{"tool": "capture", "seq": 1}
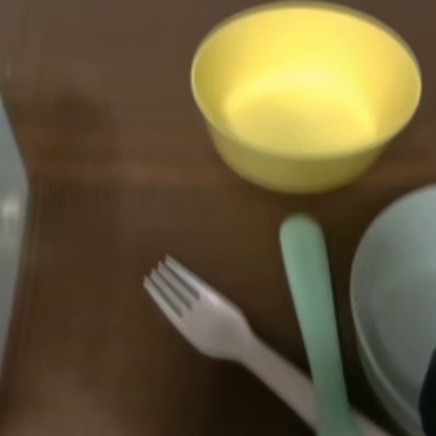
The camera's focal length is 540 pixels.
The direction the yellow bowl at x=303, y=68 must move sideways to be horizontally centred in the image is left.
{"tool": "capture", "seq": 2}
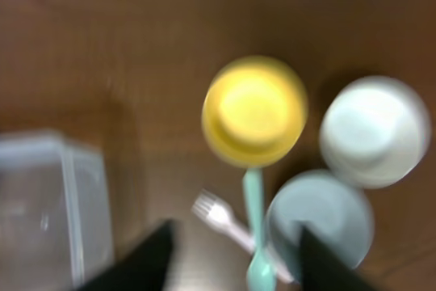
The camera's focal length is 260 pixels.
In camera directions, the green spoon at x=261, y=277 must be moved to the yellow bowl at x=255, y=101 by 0.005 meters left, 0.226 meters up and 0.025 meters forward.
